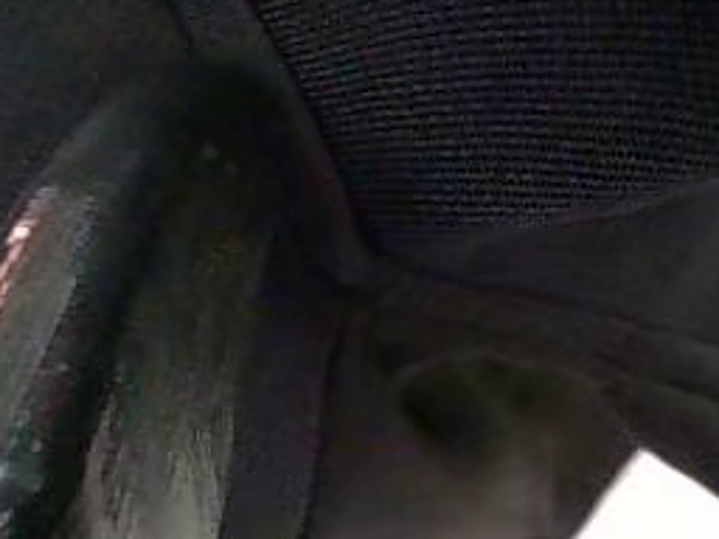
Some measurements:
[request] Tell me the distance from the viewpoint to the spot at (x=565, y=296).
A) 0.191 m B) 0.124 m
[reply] B
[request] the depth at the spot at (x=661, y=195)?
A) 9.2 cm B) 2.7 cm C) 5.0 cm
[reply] A
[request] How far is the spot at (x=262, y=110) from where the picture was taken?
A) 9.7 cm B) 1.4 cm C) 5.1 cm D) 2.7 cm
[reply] A
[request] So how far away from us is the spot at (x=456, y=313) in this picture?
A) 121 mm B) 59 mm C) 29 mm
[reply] A
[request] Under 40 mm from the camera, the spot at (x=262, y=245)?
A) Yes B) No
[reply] B
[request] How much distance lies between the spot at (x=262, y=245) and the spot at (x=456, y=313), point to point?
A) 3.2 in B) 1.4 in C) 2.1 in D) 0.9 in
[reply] B
